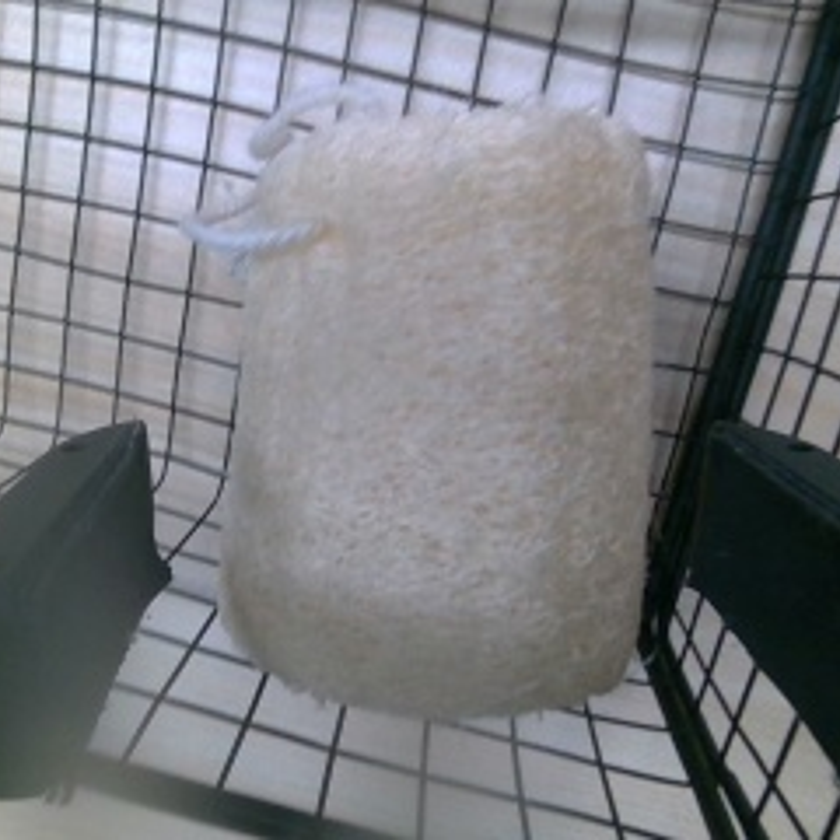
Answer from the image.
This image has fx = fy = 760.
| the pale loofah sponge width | 56 mm. |
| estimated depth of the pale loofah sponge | 96 mm. |
